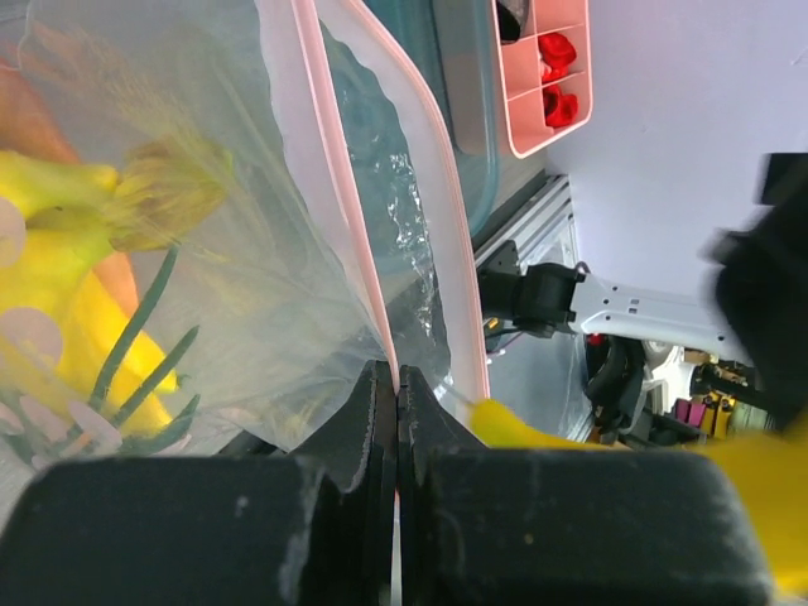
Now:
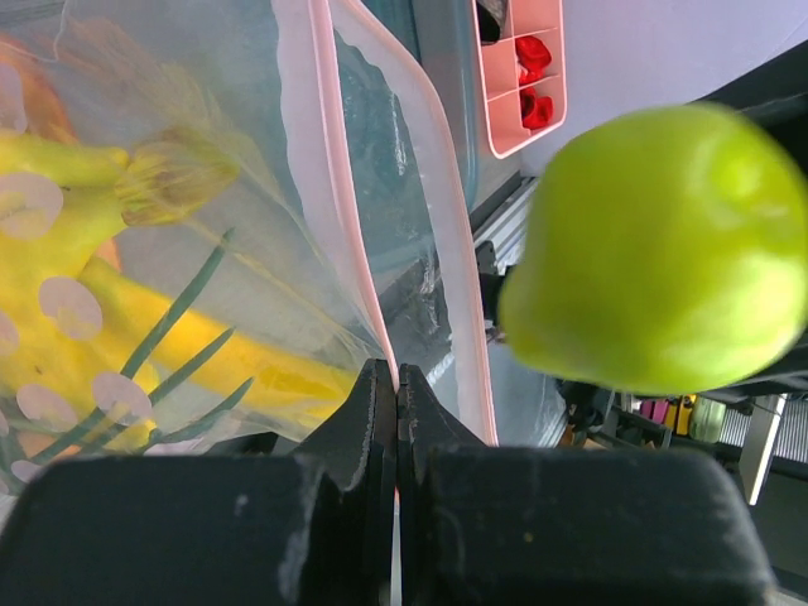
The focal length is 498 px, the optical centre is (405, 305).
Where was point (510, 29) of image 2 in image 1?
[533, 27]
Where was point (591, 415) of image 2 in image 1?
[617, 417]
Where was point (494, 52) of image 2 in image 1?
[515, 50]
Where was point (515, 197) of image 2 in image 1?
[539, 196]
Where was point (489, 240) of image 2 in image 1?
[511, 240]
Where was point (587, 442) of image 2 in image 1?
[615, 444]
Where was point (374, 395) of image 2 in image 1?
on the gripper
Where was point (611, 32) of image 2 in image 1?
[639, 26]
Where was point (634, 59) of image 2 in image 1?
[663, 54]
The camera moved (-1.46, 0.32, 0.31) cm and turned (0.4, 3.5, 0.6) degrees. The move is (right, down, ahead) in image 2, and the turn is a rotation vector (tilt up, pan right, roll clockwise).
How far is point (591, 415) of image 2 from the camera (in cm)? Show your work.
Match in image 1: (617, 417)
Lens distortion: small
Without the rotation = (617, 417) rotated by (-0.4, -3.5, -0.6) degrees = (583, 416)
Shift in x = 583 - 591 = -8 px, too small to triangulate
Depth by eye ~ 109.5 cm
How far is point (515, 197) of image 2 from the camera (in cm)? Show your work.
Match in image 1: (539, 196)
Lens distortion: small
Without the rotation = (539, 196) rotated by (-0.4, -3.5, -0.6) degrees = (506, 200)
Shift in x = 506 - 515 = -9 px, too small to triangulate
Depth by eye ~ 82.2 cm
